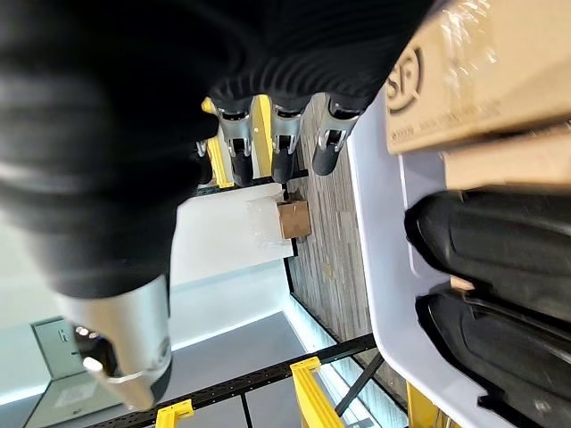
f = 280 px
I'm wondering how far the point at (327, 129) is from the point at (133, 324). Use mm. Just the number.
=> 114
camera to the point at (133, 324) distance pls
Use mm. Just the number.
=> 66
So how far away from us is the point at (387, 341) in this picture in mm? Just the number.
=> 486
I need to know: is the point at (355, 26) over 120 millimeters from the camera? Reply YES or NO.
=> NO
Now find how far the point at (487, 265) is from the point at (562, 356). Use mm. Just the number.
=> 109
